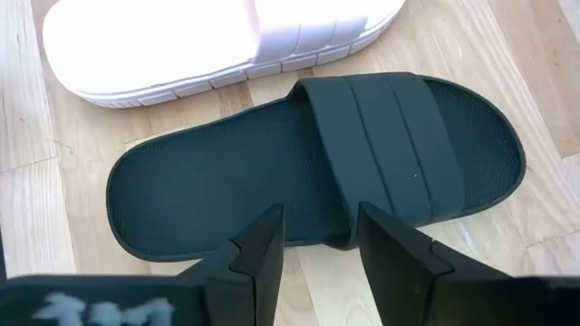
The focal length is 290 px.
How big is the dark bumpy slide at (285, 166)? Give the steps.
Real size ≈ 23.9 cm
Opposite edges: (109, 179), (522, 149)
Size in the image = √((522 − 109)² + (179 − 149)²) = 414 px
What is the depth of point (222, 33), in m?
0.183
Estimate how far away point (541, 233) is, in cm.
18.8
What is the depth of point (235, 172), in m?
0.170
